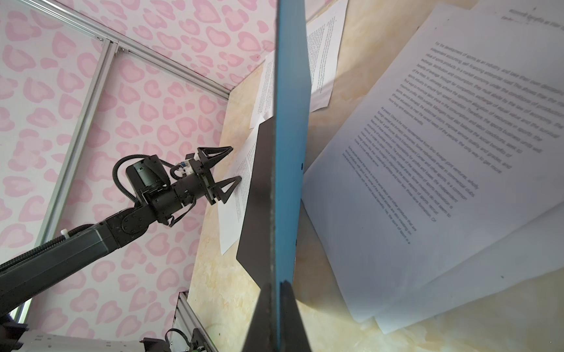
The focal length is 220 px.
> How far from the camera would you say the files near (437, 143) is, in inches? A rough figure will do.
9 inches.
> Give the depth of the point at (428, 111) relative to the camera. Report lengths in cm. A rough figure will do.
25 centimetres.
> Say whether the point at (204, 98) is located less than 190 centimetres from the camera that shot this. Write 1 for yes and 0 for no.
1
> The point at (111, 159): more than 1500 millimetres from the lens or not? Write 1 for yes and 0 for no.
0
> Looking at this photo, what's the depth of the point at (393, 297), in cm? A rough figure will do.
23 centimetres.
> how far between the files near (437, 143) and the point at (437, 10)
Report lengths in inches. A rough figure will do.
6 inches.
